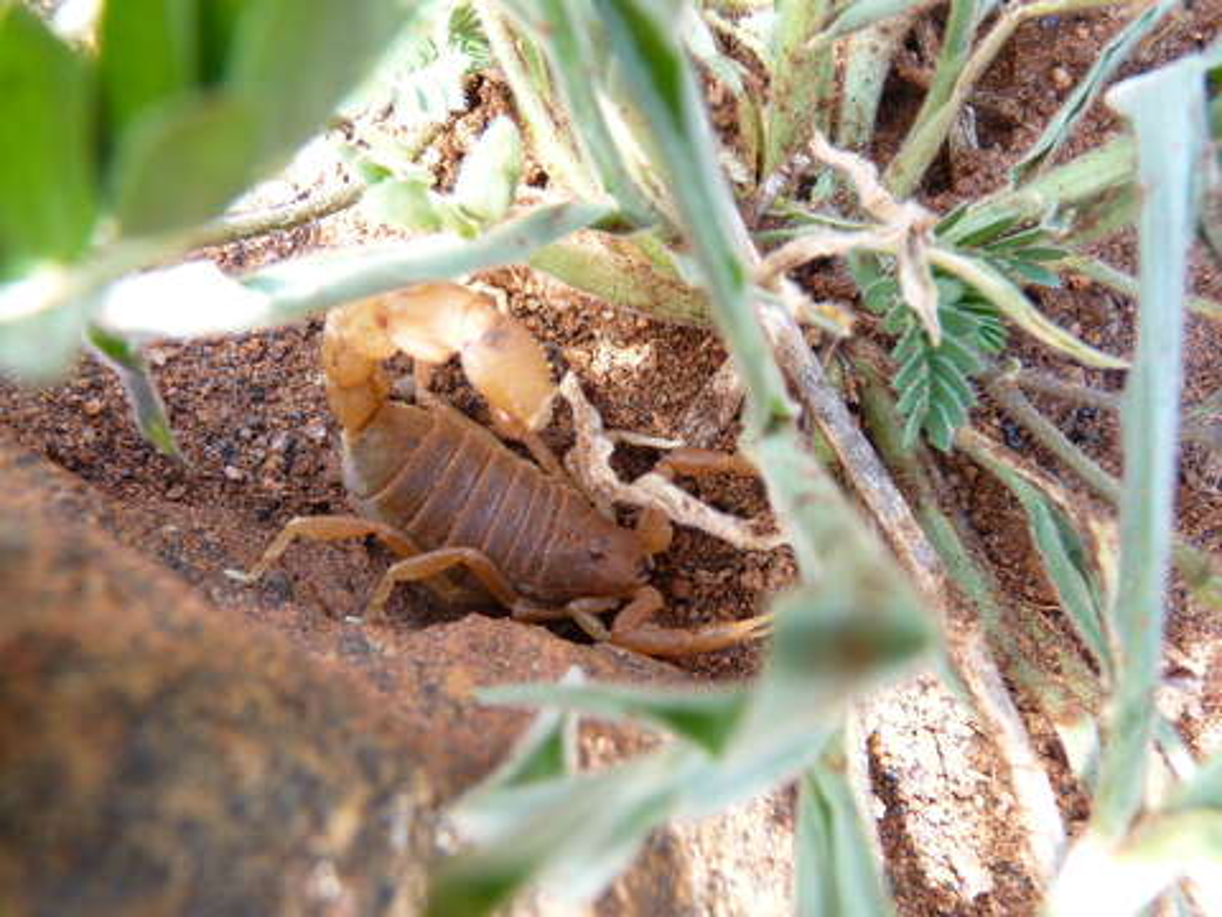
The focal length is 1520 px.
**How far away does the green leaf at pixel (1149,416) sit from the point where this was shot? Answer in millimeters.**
About 129 millimeters.

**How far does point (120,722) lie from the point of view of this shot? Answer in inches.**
About 4.6 inches.

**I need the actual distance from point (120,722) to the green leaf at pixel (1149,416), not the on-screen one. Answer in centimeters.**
About 8.7 centimeters.

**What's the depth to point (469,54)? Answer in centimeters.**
About 18.4 centimeters.

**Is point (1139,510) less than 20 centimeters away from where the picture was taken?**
Yes.

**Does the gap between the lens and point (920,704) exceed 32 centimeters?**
No.

